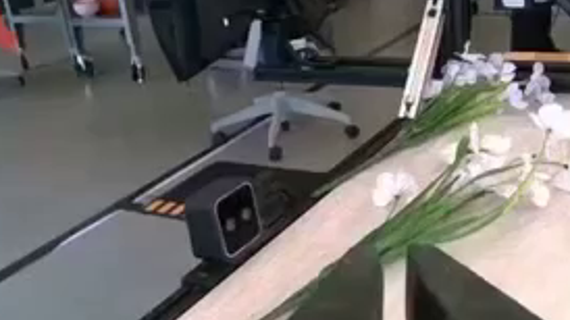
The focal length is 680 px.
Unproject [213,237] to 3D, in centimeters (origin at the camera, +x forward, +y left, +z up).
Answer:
(44.7, 4.6, -5.1)

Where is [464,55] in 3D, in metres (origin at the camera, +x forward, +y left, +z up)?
(0.773, -0.209, 0.121)

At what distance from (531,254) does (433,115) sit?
26.2 centimetres

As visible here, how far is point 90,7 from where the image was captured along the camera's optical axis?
3681mm

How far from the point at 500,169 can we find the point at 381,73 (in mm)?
346

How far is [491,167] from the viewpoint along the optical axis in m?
0.556

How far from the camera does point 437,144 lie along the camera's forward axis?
0.628 metres

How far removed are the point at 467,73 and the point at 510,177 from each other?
218 millimetres

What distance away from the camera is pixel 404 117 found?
0.718 m

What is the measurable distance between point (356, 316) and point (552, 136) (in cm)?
57.2

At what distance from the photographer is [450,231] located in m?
0.465

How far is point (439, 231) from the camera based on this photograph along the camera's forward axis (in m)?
0.466

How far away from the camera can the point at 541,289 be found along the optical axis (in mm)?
392

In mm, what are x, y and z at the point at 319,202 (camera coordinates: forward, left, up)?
(540, -28, -34)

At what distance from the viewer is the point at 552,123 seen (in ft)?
2.004

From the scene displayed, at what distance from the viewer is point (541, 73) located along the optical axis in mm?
705
